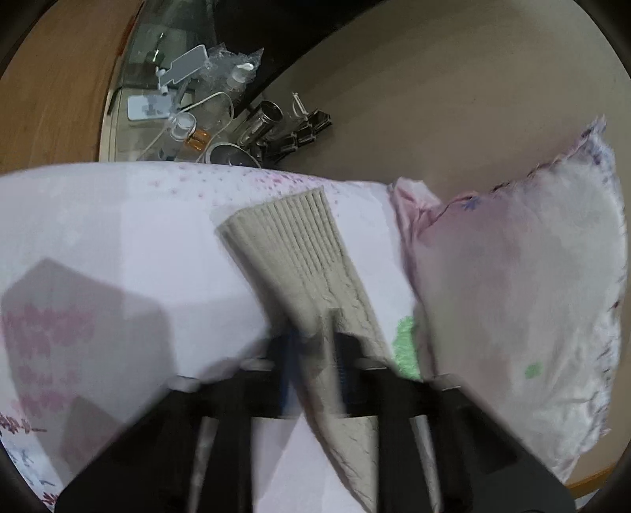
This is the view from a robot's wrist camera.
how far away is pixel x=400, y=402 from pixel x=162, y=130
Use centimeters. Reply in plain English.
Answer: approx 46.6 centimetres
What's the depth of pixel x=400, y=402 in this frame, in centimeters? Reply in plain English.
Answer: Pixel x=400, y=402 sits about 6.1 centimetres away.
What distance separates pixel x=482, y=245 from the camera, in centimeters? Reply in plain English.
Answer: Depth: 20.4 centimetres.
